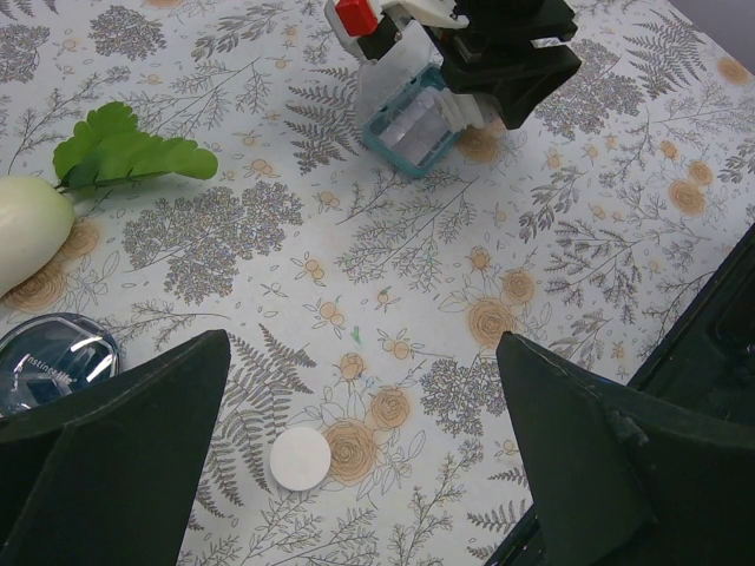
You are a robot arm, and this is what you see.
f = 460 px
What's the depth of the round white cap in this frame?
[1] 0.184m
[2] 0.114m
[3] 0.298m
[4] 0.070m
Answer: 3
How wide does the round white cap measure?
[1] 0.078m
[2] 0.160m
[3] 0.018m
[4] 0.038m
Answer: 4
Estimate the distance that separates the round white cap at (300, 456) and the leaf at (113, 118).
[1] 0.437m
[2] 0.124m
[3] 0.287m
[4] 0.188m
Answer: 3
